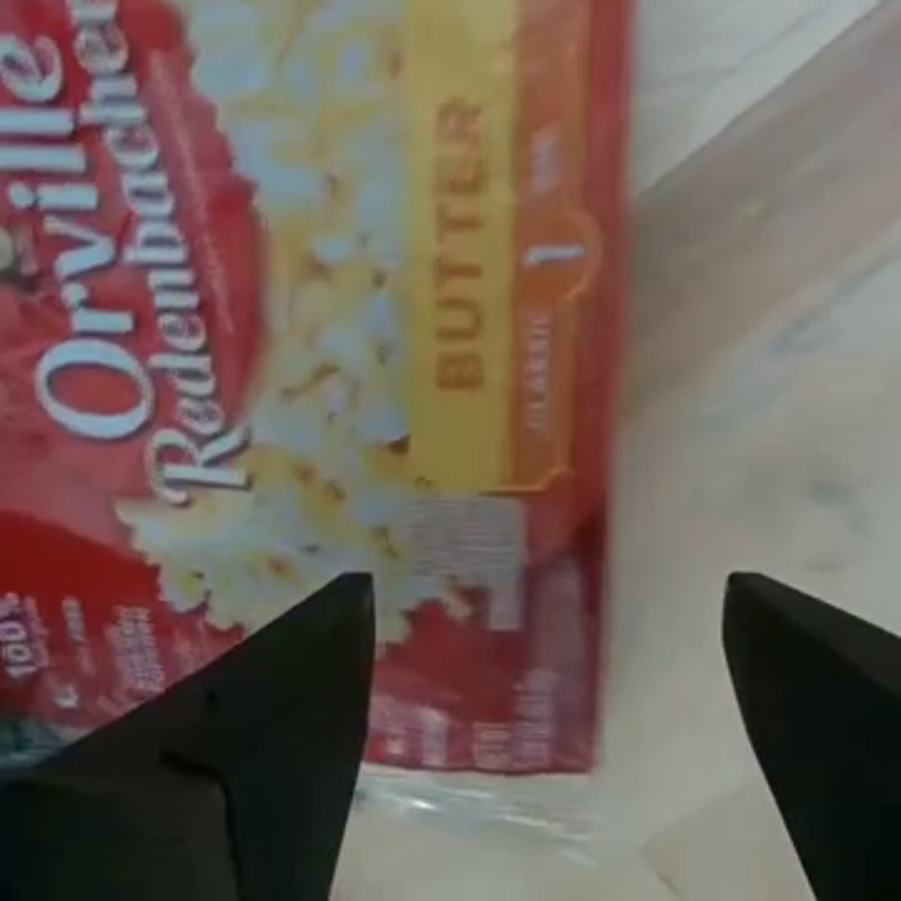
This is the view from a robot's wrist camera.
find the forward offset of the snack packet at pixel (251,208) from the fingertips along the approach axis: About 1.8 centimeters.
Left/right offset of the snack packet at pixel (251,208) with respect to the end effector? Left 4.0 centimeters.
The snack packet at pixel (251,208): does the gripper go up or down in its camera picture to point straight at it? Up.
